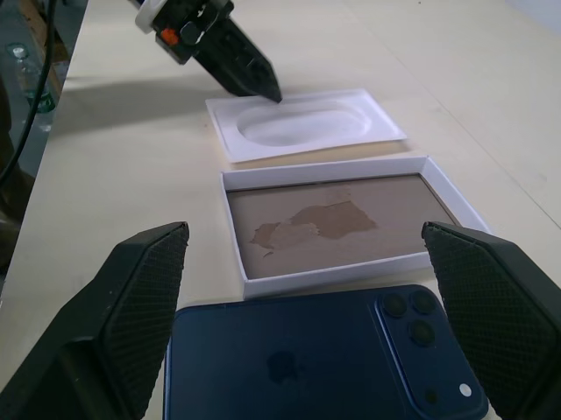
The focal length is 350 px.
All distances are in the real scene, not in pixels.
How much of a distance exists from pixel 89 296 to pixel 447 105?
15.31 inches

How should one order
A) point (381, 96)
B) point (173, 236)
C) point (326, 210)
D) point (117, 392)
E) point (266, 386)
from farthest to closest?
1. point (381, 96)
2. point (326, 210)
3. point (266, 386)
4. point (173, 236)
5. point (117, 392)

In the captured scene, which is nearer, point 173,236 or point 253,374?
point 173,236

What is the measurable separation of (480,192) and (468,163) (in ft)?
0.12

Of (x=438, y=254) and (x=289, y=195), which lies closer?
(x=438, y=254)

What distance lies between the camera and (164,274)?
81mm

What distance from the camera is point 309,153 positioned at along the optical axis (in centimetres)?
28.7

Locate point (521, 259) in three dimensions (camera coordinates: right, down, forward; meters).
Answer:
(0.051, 0.010, 0.071)

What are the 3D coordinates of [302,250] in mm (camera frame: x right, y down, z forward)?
(17, 26, 219)

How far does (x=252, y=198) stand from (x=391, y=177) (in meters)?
0.11

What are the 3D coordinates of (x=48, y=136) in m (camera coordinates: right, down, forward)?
(-0.186, -0.060, 0.280)

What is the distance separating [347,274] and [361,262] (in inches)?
0.63

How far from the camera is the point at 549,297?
61mm

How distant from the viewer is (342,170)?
268mm

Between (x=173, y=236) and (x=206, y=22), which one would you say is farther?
(x=206, y=22)

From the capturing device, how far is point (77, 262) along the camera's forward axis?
0.20 metres

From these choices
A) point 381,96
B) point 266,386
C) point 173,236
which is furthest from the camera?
point 381,96

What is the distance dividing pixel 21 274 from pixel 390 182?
25.3cm

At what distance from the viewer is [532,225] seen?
248 millimetres

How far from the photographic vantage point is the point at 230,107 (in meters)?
0.32

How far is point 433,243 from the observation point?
0.10 metres

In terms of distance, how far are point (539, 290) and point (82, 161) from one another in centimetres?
28.4

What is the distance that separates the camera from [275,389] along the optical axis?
161 millimetres
